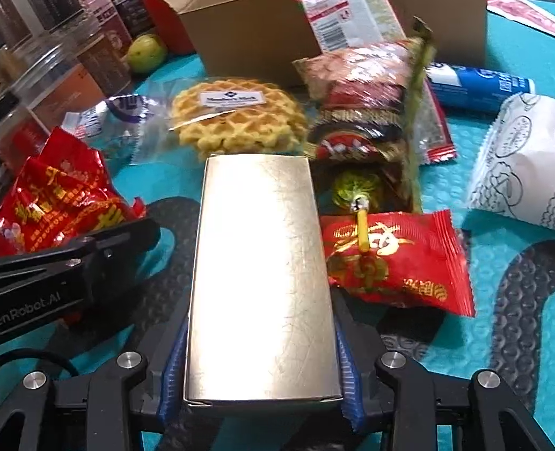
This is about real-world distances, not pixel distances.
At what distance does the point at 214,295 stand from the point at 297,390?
38 mm

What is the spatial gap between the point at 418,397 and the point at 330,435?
5.9 cm

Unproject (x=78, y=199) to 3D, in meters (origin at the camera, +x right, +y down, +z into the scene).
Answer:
(-0.104, -0.012, 0.151)

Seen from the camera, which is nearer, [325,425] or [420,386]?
[420,386]

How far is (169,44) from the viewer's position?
37.7 centimetres

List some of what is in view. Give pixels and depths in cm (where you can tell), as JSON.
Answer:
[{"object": "white bun pack", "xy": [553, 175]}, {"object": "waffle pack", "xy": [236, 116], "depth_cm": 19.3}, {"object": "brown cereal bag", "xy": [360, 94], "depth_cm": 12.8}, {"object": "blue tube", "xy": [478, 86], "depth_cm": 16.4}, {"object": "gold box", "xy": [263, 277], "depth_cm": 10.4}]

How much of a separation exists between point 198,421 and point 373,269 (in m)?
0.10

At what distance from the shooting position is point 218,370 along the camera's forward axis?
8.5 cm

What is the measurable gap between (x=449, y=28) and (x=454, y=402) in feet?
0.74

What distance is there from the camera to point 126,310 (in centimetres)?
16.6

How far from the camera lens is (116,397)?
61 millimetres

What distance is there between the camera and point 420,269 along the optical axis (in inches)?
4.26

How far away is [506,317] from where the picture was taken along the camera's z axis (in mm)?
110

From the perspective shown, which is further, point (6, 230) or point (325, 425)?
point (6, 230)

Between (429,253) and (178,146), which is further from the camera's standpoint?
(178,146)

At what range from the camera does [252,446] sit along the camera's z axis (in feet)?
0.36

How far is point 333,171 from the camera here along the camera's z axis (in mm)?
137

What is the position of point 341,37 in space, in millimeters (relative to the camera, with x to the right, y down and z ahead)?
(39, -110, 171)
